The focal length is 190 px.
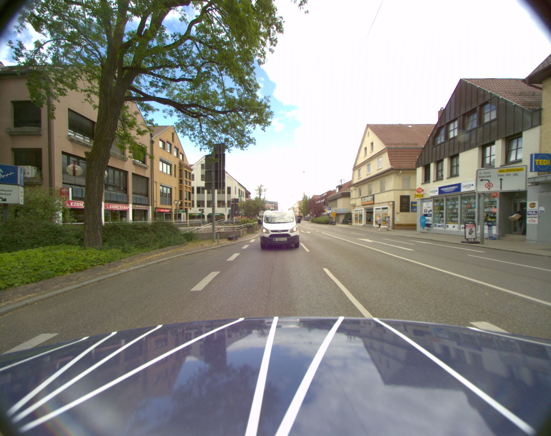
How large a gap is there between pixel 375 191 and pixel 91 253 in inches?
1153

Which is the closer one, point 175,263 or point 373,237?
point 175,263

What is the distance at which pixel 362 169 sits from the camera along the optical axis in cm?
3139

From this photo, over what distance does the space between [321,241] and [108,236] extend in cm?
1170

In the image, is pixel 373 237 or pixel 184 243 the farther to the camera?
pixel 373 237

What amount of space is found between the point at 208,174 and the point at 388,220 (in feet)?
63.1

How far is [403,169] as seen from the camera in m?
22.0

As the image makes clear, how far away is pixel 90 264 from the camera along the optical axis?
5.65 metres

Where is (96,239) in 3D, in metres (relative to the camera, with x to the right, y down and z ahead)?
(-6.42, 0.68, 6.91)

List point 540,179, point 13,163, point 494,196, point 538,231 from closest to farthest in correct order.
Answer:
point 540,179
point 538,231
point 494,196
point 13,163

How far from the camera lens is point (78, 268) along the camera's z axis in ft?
17.2

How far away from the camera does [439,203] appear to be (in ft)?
55.8

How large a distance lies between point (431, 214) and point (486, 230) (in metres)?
4.71

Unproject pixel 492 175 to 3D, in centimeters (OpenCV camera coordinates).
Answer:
(1117, -228, 1000)

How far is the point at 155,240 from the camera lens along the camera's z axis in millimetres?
9941

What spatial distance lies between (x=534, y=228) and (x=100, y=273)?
1943 cm

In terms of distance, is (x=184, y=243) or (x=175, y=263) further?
(x=184, y=243)

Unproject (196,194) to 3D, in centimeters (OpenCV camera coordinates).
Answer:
(-1981, -640, 4788)

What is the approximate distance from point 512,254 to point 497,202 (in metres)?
5.67

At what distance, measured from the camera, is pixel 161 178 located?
25615 mm

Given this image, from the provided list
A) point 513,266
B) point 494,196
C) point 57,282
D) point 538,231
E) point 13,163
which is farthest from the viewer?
point 13,163

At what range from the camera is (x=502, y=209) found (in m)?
12.0

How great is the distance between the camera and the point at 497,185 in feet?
32.6
